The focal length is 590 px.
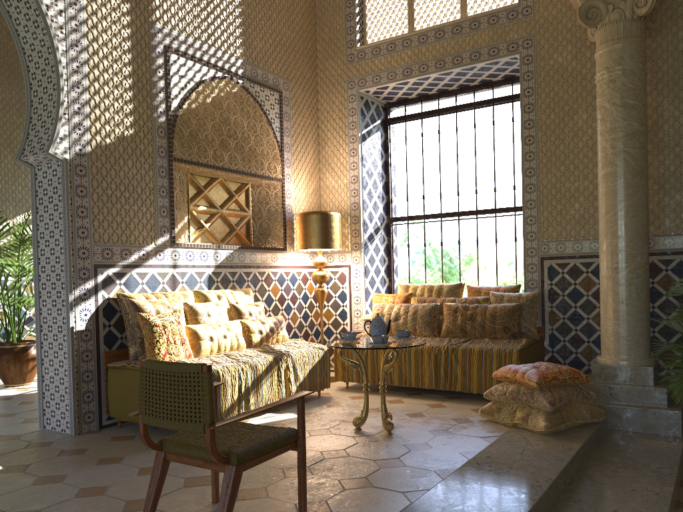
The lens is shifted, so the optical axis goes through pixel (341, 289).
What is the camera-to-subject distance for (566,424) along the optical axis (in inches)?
248

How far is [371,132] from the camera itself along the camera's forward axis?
1068cm

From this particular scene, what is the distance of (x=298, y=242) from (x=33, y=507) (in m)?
6.01

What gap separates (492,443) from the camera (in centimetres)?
593

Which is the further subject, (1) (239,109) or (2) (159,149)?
(1) (239,109)

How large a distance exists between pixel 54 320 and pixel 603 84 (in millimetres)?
7216

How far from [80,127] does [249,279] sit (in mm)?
3331

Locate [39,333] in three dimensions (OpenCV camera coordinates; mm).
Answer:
(-3546, 525, 6938)

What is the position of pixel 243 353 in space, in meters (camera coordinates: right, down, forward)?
(-1.27, 0.83, 7.61)

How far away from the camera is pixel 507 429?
255 inches

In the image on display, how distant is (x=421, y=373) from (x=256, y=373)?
2.44 meters

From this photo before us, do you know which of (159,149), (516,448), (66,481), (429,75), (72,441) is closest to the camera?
(66,481)

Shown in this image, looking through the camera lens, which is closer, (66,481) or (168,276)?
(66,481)

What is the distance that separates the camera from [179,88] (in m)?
8.02

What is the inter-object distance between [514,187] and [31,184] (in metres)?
7.18

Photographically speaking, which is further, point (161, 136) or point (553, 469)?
point (161, 136)

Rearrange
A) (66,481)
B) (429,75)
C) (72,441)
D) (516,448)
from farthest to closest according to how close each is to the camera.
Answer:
(429,75) → (72,441) → (516,448) → (66,481)

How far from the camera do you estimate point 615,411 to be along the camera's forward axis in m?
7.02

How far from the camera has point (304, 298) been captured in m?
10.4

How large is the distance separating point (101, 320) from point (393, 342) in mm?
3437

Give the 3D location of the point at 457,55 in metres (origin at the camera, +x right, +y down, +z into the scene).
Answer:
(1.82, -3.68, 9.31)

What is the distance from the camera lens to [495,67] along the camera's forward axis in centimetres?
933

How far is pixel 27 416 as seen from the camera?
774 centimetres
